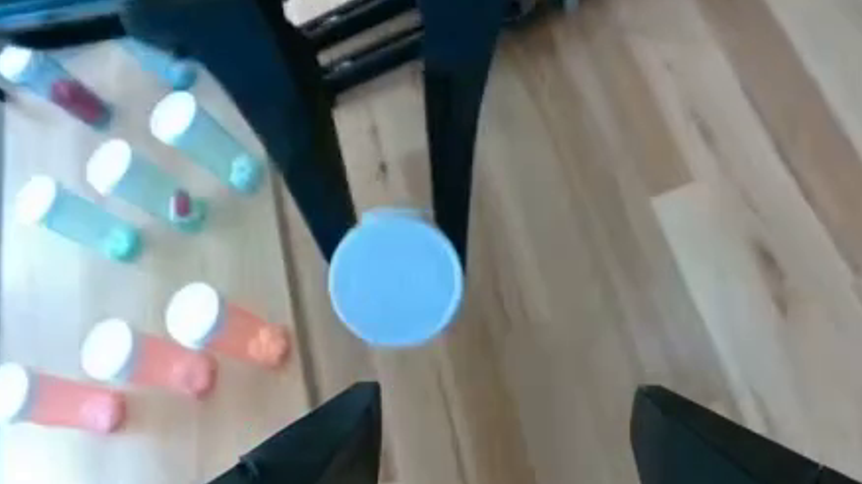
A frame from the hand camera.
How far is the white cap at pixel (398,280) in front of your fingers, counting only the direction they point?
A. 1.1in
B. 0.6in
A.
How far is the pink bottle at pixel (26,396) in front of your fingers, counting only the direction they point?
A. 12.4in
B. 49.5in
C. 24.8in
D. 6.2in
D.
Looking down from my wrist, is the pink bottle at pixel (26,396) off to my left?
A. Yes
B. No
A.
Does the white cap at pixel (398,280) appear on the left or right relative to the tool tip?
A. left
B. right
A.
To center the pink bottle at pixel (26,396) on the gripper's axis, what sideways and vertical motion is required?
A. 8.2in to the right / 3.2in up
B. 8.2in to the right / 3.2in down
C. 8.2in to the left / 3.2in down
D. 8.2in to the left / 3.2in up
C.
